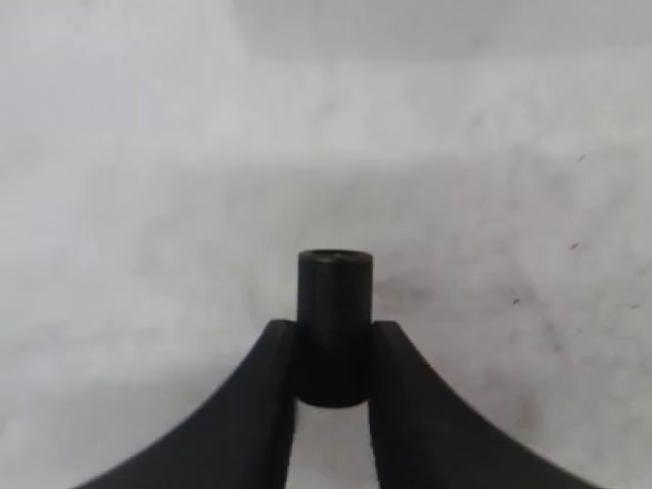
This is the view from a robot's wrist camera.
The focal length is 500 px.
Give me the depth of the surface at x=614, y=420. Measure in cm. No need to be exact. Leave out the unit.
18

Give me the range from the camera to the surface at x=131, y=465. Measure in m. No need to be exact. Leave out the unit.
0.06

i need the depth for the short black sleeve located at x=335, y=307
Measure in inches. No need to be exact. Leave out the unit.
4

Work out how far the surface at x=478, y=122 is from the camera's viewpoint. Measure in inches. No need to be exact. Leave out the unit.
7

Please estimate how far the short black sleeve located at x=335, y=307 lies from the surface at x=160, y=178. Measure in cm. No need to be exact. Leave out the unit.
7

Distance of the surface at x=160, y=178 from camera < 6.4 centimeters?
No

